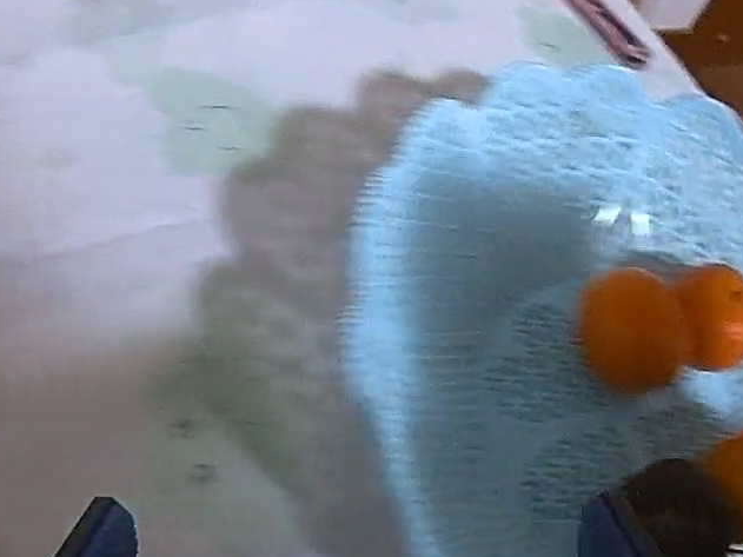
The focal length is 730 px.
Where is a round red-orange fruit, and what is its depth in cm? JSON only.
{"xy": [635, 340], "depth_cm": 21.5}
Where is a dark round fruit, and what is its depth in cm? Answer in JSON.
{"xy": [674, 501], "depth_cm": 19.3}
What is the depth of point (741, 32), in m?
1.491
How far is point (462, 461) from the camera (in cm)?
21.0
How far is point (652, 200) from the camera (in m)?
0.255
